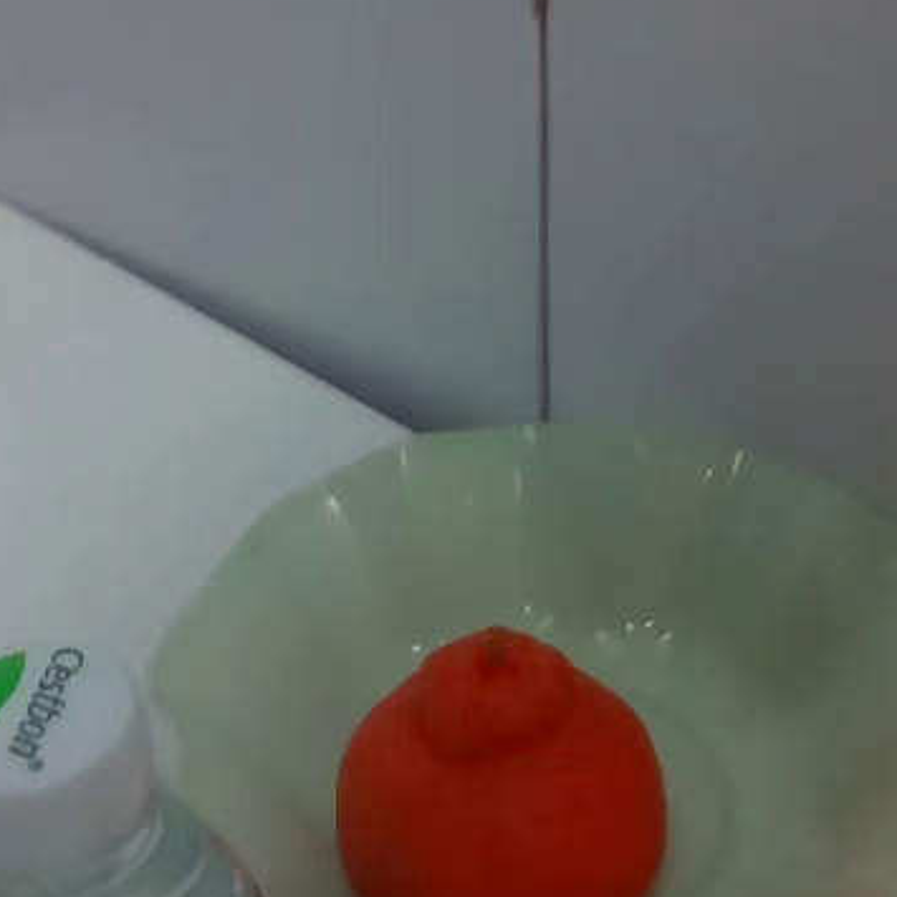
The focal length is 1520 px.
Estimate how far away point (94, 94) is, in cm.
63.9
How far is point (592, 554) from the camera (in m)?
0.480
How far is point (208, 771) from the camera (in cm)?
41.3
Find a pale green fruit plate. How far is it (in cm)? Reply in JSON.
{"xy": [782, 640], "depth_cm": 45.2}
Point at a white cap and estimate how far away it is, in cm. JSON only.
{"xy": [36, 746], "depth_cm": 22.9}
